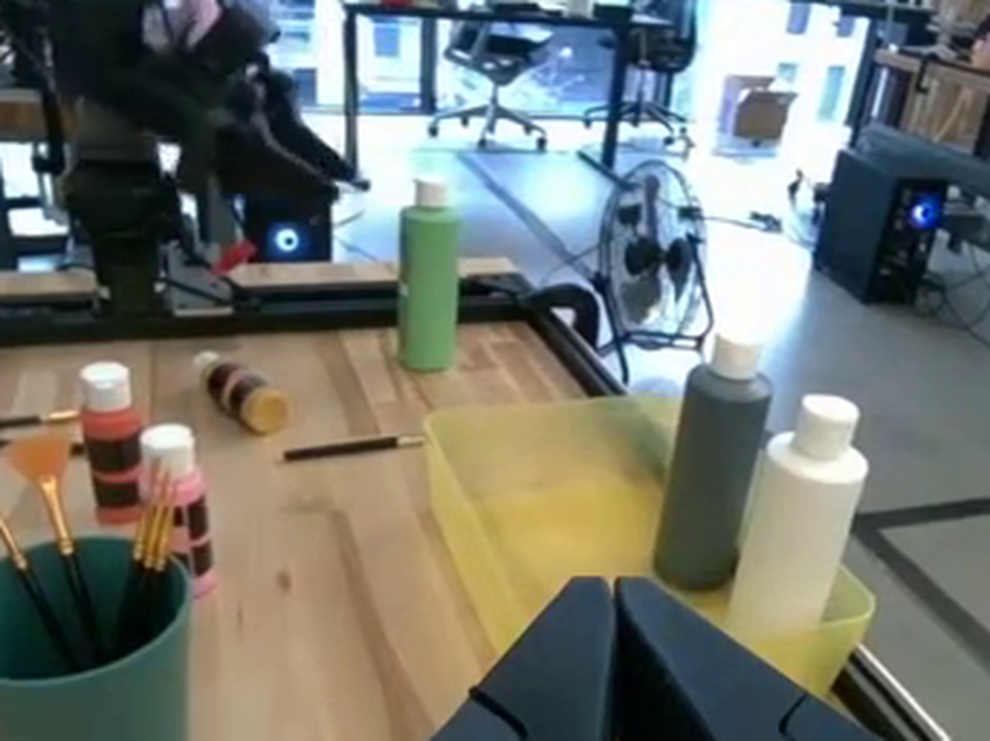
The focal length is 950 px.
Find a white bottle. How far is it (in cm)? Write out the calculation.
Pixel: (814, 470)
Endpoints: (750, 507), (847, 536)
Span in pixels = sqrt((847 - 750)^2 + (536 - 507)^2) = 101 px
Physical span ≈ 4.9 cm
Distance = focal length * physical span / span in pixels = 950 * 4.9 / 101 = 46.1 cm
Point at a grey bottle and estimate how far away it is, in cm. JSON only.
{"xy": [730, 389], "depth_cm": 51.8}
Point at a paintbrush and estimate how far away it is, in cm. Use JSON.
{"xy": [15, 557], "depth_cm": 36.3}
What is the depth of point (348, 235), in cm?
353.9
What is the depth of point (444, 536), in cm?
60.5
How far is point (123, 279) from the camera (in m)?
0.80
